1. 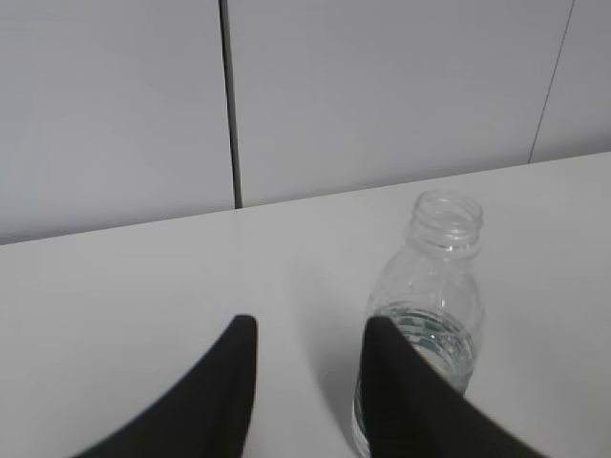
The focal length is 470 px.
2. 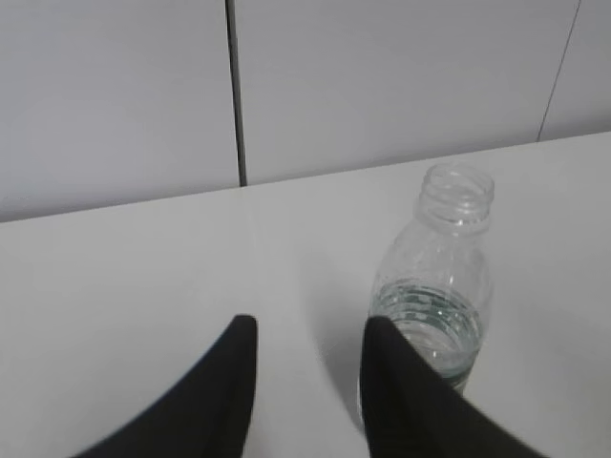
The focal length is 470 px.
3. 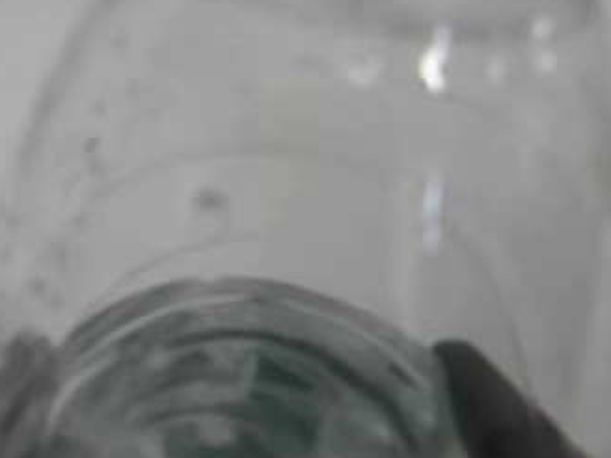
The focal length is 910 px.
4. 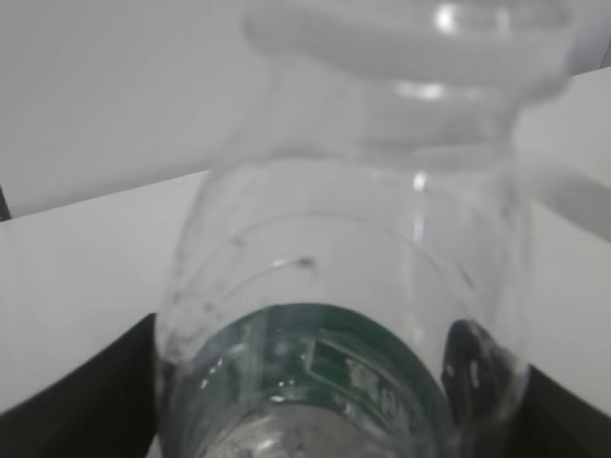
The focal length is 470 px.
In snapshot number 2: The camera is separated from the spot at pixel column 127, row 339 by 34.4 cm.
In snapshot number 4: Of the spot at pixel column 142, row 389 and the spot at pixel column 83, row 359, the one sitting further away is the spot at pixel column 83, row 359.
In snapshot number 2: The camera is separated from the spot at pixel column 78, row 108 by 43.2 cm.
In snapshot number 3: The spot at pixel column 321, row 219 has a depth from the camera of 27.6 cm.
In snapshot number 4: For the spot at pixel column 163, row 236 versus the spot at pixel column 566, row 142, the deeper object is the spot at pixel column 566, row 142.
